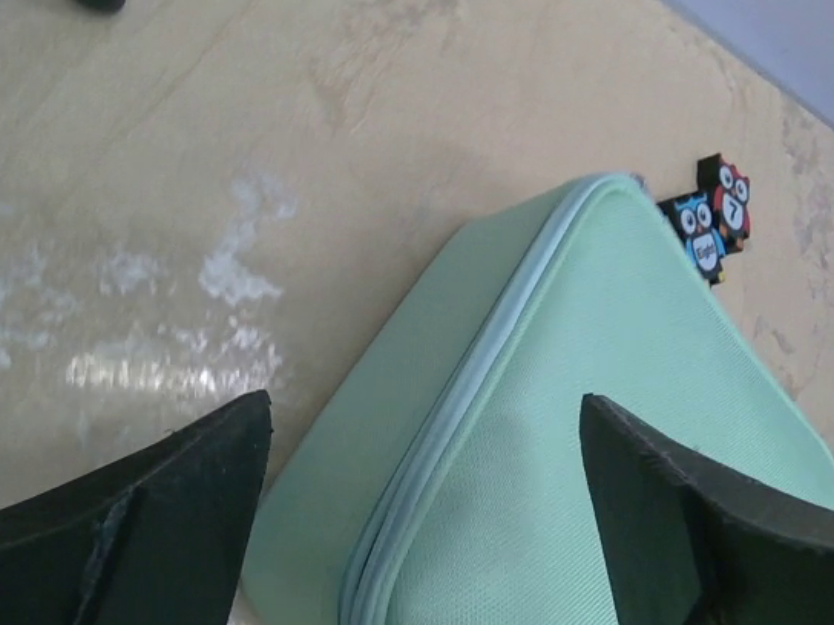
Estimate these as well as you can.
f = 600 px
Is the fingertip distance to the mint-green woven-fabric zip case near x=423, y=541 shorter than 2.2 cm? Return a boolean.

False

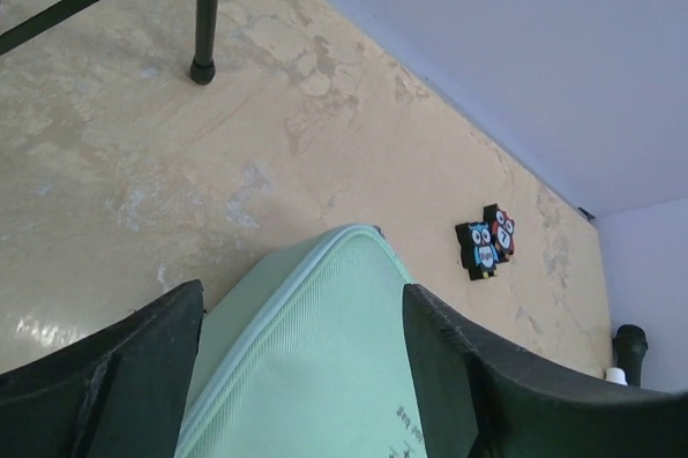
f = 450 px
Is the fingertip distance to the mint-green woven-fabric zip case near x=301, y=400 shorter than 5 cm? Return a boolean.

False

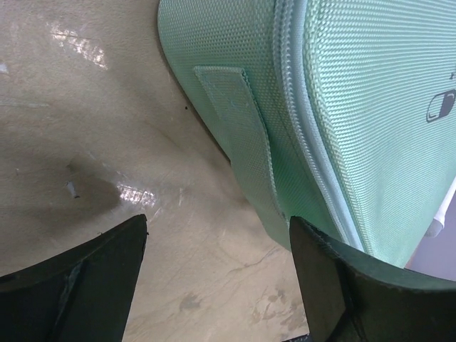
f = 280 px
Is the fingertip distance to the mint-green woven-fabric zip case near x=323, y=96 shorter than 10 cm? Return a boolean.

True

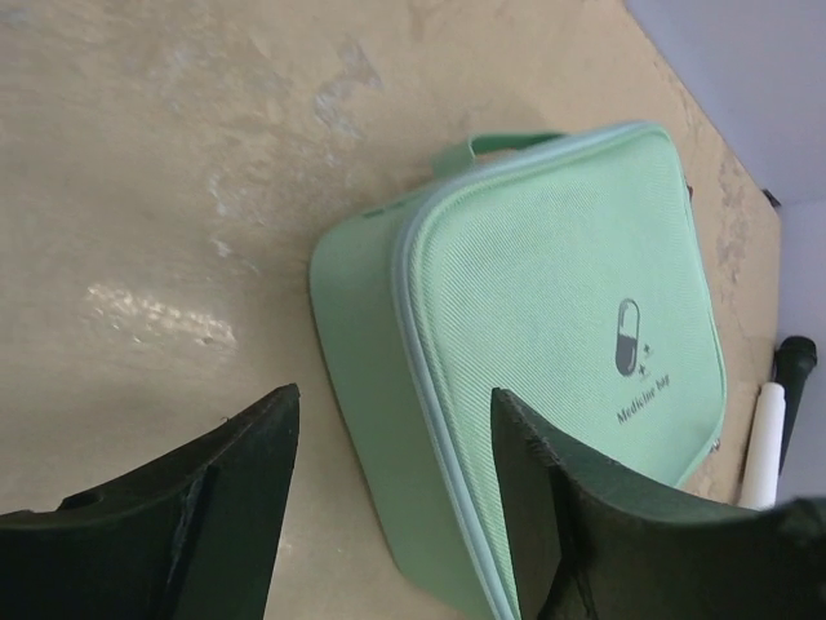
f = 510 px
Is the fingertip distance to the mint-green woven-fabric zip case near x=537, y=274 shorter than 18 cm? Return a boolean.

True

